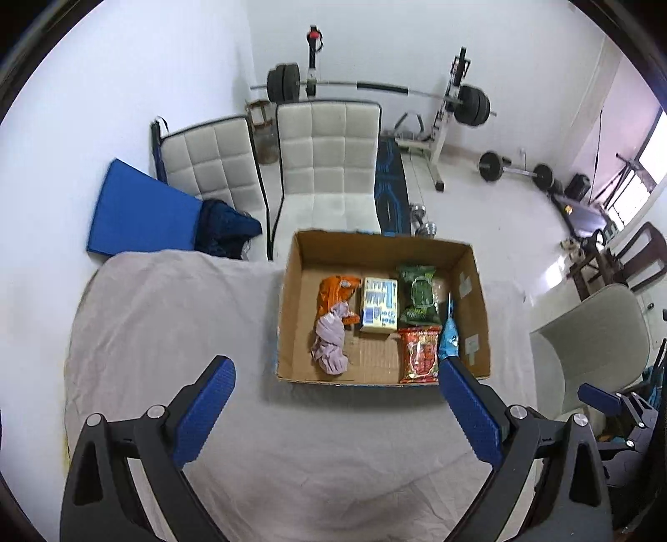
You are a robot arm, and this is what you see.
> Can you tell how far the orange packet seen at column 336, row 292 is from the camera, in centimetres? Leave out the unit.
44.7
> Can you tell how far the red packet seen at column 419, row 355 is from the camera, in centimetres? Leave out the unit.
41.4
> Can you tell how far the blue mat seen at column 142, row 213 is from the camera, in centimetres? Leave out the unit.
63.7
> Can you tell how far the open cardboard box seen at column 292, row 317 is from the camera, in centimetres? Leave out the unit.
43.3
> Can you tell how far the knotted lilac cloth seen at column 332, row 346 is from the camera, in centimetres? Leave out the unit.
40.3
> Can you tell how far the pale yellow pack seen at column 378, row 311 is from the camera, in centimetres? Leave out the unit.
43.5
